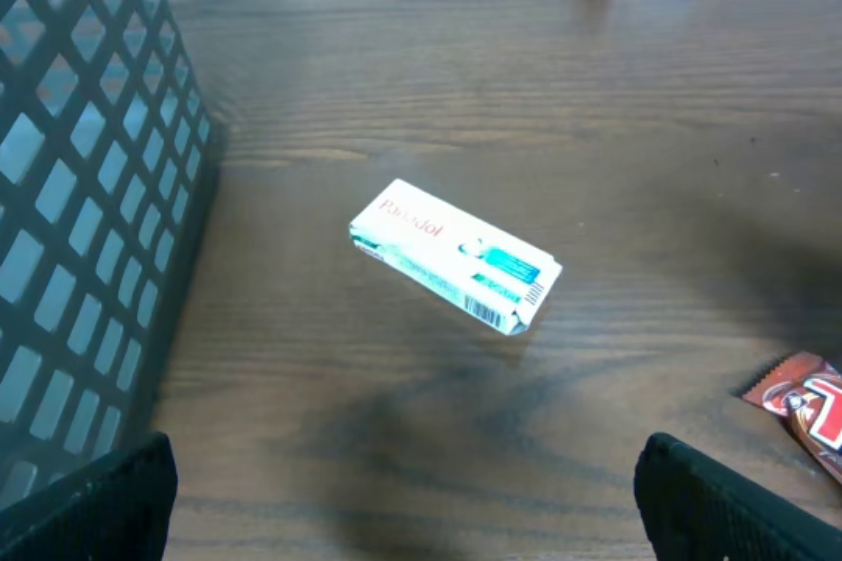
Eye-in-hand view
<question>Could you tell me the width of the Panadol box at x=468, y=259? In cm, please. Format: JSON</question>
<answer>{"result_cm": 5.4}</answer>
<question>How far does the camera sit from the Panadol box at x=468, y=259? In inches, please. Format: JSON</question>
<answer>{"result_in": 12.1}</answer>
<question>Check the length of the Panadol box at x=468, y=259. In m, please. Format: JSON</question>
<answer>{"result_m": 0.128}</answer>
